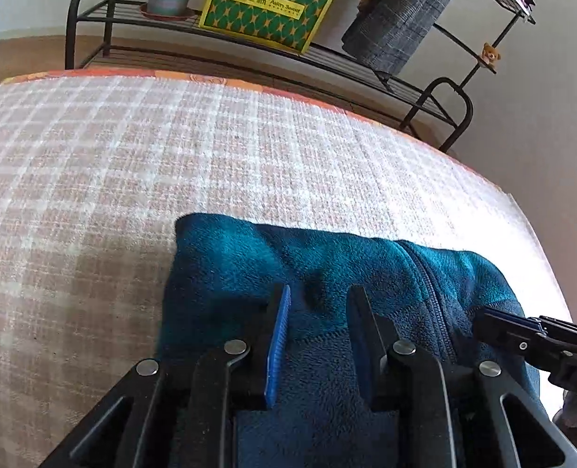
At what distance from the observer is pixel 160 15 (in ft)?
1.979

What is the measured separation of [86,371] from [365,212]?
0.299 metres

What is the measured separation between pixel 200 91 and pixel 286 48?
0.564 metres

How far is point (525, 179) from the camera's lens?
38.59 inches

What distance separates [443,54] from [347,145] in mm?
1149

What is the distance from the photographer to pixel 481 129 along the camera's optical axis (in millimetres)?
1217

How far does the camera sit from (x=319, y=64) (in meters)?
0.805

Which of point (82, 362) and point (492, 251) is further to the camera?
point (492, 251)

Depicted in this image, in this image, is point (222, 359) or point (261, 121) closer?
point (222, 359)

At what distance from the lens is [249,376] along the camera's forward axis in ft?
0.224

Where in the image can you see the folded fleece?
(335, 279)

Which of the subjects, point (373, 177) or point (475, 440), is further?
point (373, 177)

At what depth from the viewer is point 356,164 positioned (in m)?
0.358

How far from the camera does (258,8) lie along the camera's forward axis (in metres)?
0.621

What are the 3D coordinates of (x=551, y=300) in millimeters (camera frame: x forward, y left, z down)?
(415, -562, 156)

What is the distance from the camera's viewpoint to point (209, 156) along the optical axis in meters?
0.273

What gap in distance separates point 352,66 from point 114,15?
89.7cm

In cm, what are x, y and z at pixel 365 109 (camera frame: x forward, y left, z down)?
(120.9, -35.1, -57.6)
